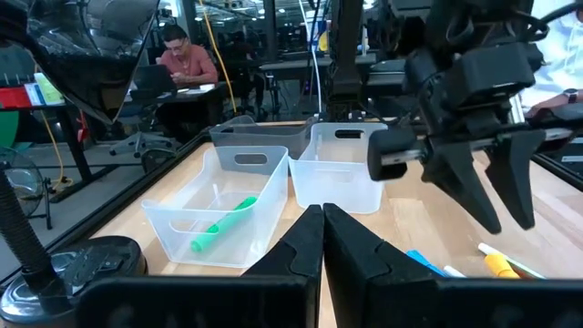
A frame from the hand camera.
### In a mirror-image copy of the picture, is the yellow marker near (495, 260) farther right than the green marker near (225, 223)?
no

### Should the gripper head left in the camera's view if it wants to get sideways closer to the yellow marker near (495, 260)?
no

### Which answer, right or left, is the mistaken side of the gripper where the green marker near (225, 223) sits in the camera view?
right

